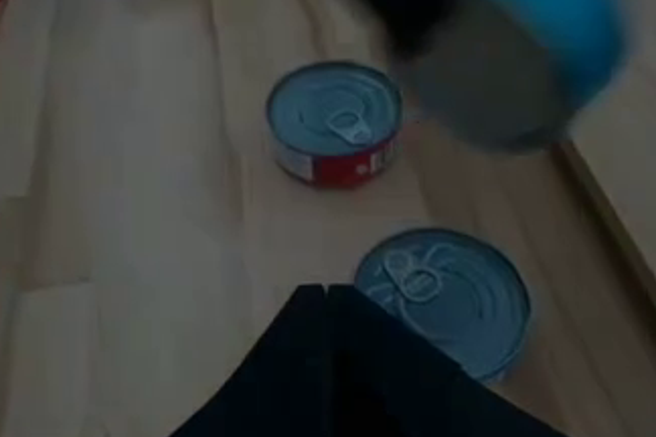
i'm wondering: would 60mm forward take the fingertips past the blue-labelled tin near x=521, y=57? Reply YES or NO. NO
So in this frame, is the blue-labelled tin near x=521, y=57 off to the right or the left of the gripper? right
